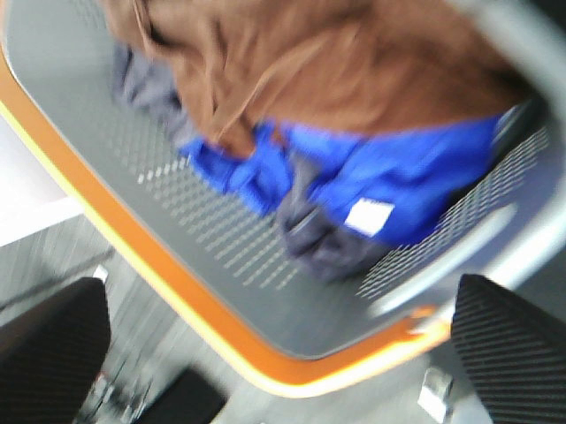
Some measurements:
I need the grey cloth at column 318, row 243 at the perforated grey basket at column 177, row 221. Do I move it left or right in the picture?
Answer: left
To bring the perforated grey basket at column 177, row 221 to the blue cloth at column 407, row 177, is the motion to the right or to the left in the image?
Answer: right
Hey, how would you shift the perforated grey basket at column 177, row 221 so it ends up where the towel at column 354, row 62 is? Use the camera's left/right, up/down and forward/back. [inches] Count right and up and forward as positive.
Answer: 5.4, 4.6, -1.9
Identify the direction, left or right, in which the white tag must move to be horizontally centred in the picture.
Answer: left
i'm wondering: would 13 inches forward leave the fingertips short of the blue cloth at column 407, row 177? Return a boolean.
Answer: false
